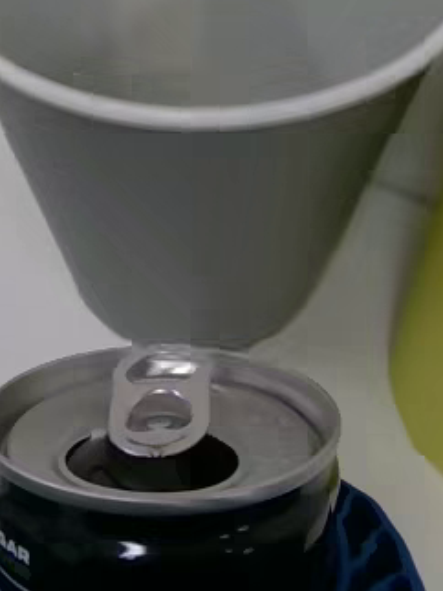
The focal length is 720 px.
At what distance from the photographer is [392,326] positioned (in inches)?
17.45

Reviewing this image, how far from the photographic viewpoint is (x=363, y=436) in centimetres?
40.8

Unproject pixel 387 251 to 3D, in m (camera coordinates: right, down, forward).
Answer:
(0.105, -0.029, 0.470)

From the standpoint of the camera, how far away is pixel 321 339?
1.432 feet

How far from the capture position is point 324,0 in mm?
346

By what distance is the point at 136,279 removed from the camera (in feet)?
1.048

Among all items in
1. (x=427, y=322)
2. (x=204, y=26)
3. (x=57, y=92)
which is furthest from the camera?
(x=204, y=26)

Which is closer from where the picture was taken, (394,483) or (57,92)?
(57,92)

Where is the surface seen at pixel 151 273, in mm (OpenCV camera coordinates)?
(-31, -10, 312)

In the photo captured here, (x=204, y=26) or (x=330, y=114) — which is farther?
(x=204, y=26)

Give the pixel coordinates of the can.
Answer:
[158, 526]

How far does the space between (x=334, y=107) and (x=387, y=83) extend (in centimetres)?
2.1

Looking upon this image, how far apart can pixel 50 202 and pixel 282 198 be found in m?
0.099

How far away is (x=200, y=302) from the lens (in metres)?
0.336

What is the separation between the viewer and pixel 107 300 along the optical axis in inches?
14.40

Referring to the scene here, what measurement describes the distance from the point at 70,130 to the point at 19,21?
0.413 feet

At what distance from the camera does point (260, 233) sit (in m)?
0.275

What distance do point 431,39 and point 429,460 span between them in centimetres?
23.9
